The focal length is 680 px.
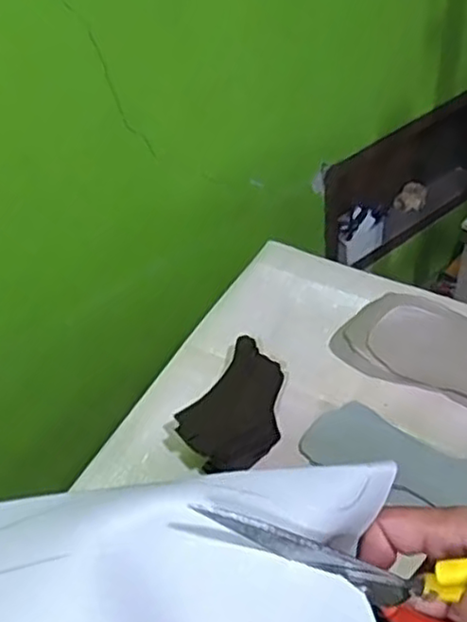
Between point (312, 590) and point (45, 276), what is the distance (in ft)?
3.101

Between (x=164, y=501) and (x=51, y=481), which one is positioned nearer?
(x=164, y=501)

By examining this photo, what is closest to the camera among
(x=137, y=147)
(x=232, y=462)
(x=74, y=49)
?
(x=232, y=462)

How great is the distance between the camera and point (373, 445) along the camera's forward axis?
0.850 m

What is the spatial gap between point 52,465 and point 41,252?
443 mm

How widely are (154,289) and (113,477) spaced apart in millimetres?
522

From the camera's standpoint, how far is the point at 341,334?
97.1 centimetres

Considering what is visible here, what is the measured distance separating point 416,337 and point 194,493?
25.99 inches

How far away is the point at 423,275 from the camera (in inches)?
75.67

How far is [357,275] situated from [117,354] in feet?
1.750

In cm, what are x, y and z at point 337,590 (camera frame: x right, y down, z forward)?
(4.6, 12.2, 30.7)

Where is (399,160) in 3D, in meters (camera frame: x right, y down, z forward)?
(0.465, -0.422, 1.874)

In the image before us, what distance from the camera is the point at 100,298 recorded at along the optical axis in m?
1.254

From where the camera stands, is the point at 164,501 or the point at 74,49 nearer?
the point at 164,501

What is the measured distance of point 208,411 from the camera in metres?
0.859

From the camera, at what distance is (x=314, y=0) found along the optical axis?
1387mm

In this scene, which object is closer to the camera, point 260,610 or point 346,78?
point 260,610

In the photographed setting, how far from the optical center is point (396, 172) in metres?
1.912

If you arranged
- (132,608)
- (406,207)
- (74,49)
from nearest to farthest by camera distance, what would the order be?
(132,608)
(74,49)
(406,207)

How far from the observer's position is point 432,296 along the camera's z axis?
3.197 ft

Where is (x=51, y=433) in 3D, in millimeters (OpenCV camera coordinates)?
(-342, 230, 1320)

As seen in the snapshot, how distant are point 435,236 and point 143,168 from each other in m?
0.917

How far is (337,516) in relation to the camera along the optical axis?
1.069 feet
